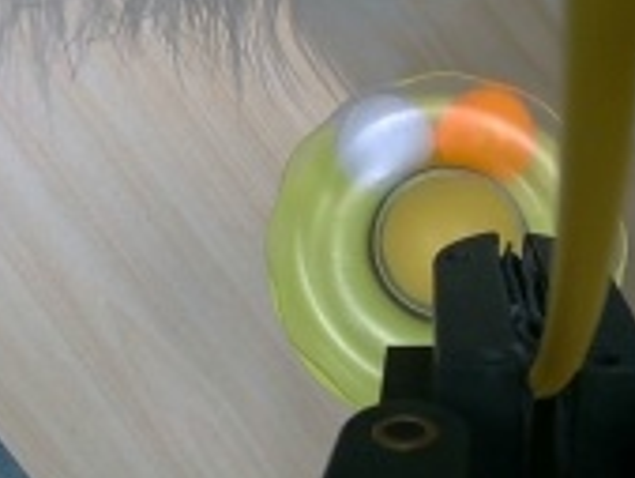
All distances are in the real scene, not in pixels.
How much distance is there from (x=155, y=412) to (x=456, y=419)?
10.57 inches

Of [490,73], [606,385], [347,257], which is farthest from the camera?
[490,73]

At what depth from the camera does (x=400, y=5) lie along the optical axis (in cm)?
31.8

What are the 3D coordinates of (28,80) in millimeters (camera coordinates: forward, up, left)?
(328, 60, 107)

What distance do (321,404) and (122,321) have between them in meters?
0.083

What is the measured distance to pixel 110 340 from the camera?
1.079ft

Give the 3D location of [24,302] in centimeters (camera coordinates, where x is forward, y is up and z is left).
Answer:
(33.1, -2.5, 11.0)

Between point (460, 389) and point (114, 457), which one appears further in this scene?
point (114, 457)

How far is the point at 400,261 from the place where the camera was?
0.558ft

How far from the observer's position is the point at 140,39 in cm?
32.5

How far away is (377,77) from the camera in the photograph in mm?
319

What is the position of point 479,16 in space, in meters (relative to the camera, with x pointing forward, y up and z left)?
(0.317, 0.087, -0.064)

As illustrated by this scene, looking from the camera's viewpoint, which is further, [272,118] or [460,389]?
[272,118]

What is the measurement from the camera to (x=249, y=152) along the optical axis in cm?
32.3

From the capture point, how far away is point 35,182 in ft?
1.080

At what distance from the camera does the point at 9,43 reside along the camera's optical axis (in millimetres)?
329

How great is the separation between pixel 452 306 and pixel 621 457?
0.085 ft

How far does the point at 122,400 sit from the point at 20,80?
127 millimetres

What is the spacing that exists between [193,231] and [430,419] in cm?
25.7

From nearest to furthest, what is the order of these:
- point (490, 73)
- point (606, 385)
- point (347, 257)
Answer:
point (606, 385) → point (347, 257) → point (490, 73)

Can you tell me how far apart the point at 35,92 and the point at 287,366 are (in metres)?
0.141

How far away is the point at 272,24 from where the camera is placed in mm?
322

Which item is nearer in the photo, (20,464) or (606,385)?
(606,385)
